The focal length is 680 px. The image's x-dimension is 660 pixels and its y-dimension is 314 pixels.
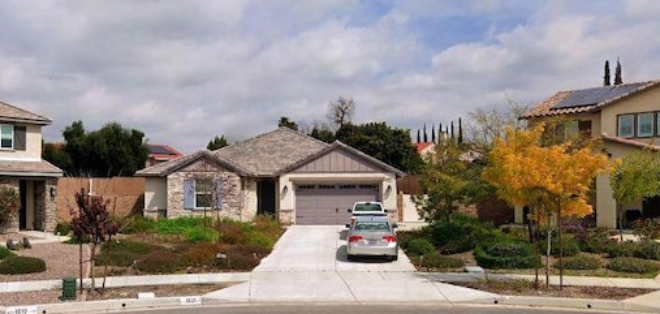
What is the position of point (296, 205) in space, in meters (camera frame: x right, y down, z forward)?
(-1.82, 2.58, 36.48)

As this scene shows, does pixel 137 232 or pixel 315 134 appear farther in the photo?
pixel 315 134

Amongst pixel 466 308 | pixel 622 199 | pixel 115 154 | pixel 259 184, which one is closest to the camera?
pixel 466 308

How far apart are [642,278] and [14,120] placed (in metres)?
26.6

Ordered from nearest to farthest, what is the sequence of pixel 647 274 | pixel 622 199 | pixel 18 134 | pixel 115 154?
pixel 647 274 < pixel 622 199 < pixel 18 134 < pixel 115 154

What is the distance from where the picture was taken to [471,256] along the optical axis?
23080 mm

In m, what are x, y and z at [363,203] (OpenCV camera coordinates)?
(1.57, 2.18, 31.78)

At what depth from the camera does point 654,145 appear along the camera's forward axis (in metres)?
31.5

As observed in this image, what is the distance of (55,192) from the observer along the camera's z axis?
106ft

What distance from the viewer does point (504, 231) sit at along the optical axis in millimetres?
29710

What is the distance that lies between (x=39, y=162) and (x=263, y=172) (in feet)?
37.0

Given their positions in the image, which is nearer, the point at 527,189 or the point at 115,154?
the point at 527,189

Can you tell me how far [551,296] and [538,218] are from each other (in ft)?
9.66

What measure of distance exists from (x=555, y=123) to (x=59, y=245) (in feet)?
70.3

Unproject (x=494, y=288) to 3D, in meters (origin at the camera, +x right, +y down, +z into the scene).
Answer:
(4.20, 3.37, 17.58)

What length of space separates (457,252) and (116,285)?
38.6 ft

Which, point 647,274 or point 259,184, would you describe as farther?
point 259,184

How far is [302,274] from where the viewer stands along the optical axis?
2006cm

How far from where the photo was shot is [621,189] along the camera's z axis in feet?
86.5

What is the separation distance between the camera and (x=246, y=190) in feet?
119

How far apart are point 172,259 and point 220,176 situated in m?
14.0

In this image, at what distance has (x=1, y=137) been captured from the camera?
102 ft

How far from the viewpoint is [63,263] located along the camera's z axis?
69.7 ft
